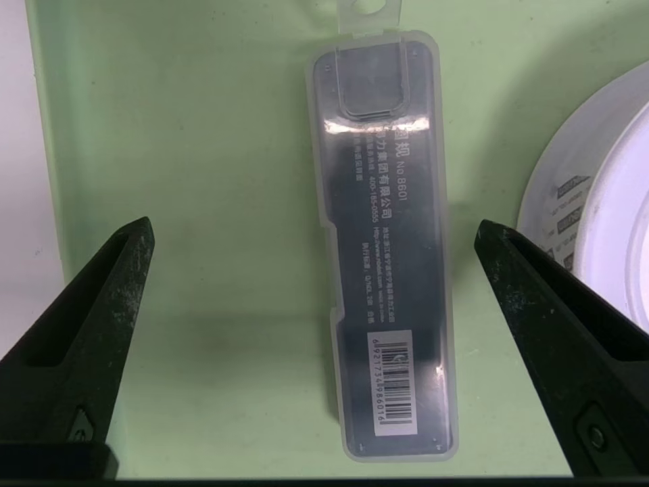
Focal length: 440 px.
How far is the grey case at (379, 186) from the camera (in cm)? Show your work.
Real span ≈ 12.4 cm
Edges: (370, 36), (396, 460)
Span in the image = √((396 − 370)² + (460 − 36)²) = 425 px
Depth = focal length × real span / span in the image = 440 × 12.4 / 425 = 12.8 cm
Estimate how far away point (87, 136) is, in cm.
14.5
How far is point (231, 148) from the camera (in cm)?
14.0
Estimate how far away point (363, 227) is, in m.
0.124
